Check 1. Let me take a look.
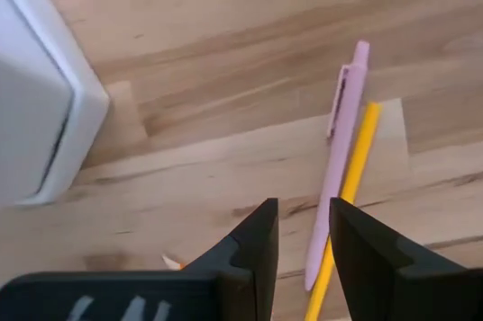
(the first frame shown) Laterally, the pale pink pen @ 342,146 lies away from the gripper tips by 0.024 m right.
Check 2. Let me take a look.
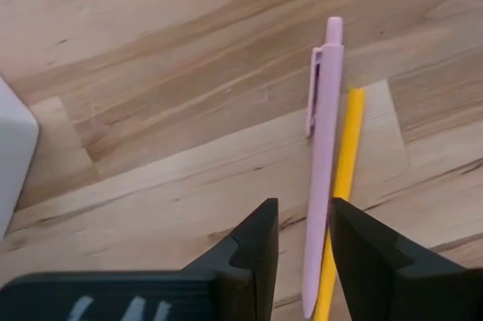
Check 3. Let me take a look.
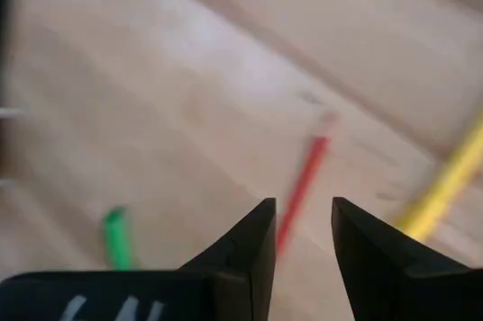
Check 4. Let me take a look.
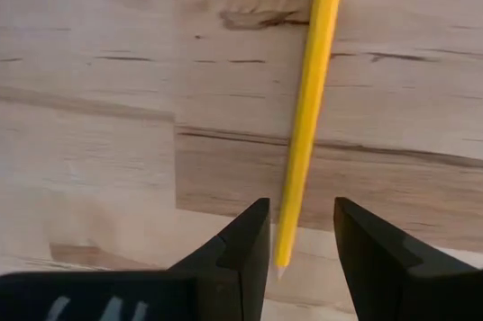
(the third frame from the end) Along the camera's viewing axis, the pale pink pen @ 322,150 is 0.134 m out.
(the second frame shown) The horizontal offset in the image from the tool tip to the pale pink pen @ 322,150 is 0.009 m right.
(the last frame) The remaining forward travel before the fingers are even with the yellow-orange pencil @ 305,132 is 0.007 m.
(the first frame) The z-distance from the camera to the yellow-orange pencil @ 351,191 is 0.164 m.
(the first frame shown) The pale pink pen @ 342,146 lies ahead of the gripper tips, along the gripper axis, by 0.055 m.
